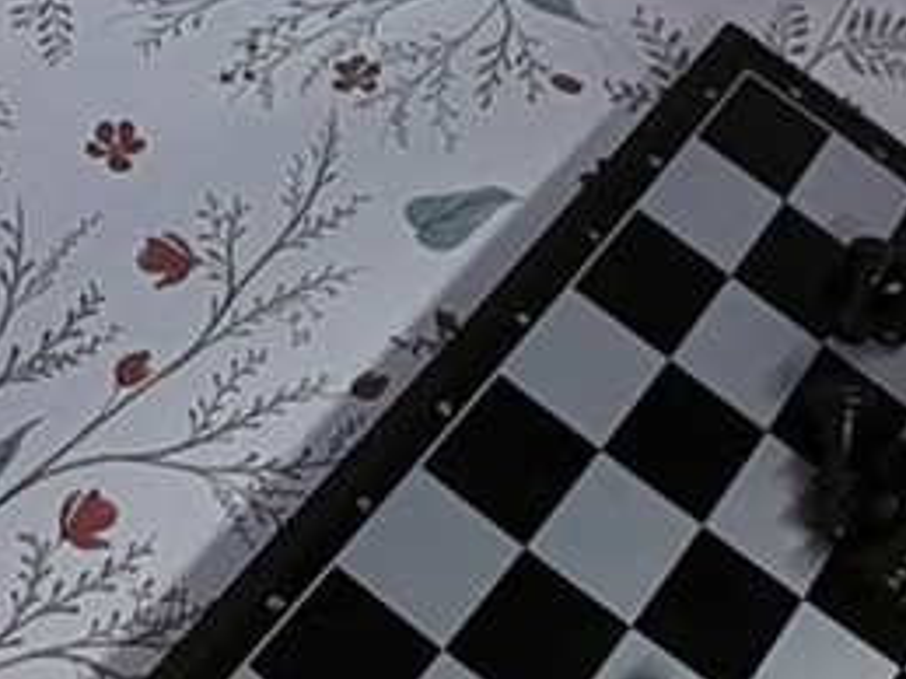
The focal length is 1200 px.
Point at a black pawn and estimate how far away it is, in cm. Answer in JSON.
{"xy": [879, 302], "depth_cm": 31.2}
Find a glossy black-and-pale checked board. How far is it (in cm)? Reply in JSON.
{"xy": [561, 530], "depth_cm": 27.5}
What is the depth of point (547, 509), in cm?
27.8
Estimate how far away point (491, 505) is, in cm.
27.6
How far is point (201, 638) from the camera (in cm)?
24.9
